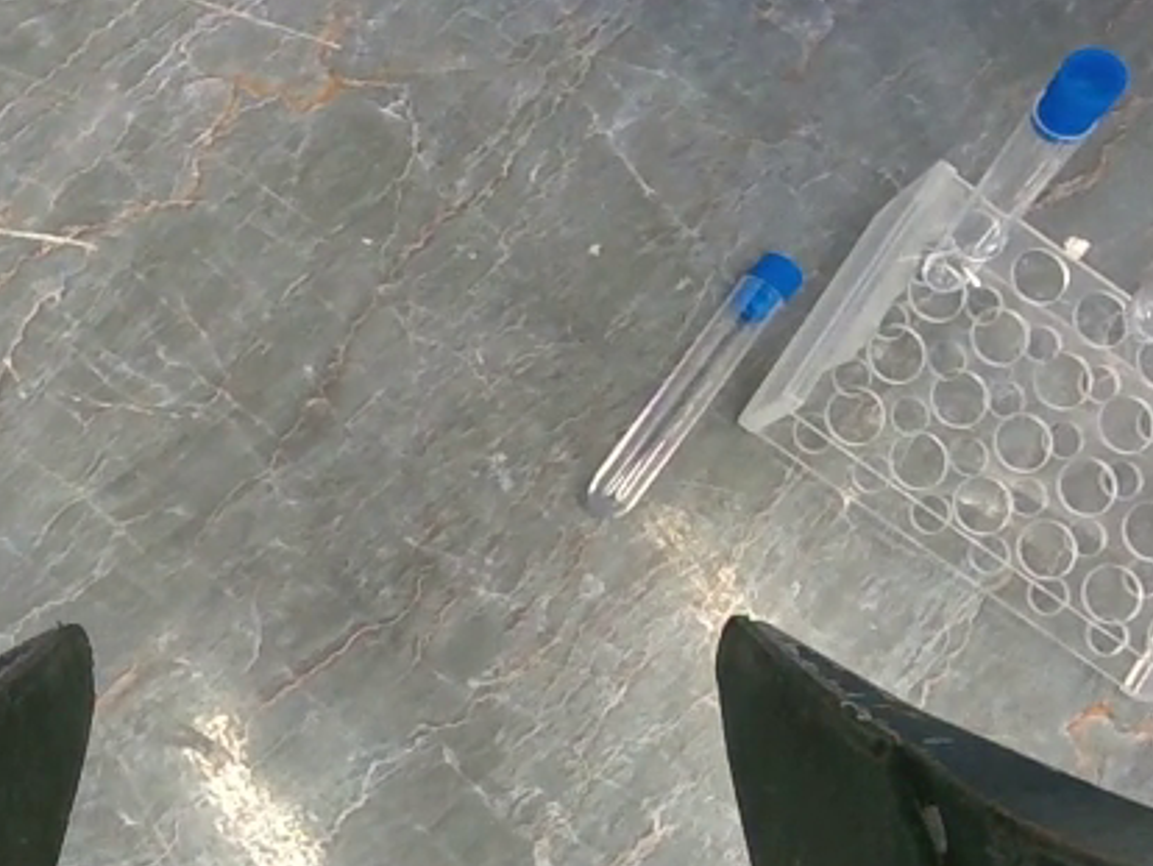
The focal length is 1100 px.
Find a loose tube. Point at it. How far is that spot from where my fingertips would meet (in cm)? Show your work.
Where the fingertips would meet: pixel (404, 653), depth ≈ 14.9 cm
Loose tube: pixel (694, 377), depth ≈ 29.4 cm
Ahead = object depth − fingertip depth = 29.4 − 14.9 = 14.5 cm
Right of the fingertips ≈ 7.6 cm
Down from the fingertips ≈ -5.6 cm
Straight-line distance = √(ahead² + right² + down²) = √(14.5² + 7.6² + (-5.6)²) = 17.3 cm
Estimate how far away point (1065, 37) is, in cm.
31.1
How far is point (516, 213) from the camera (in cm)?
30.3
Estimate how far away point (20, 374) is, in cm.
29.7
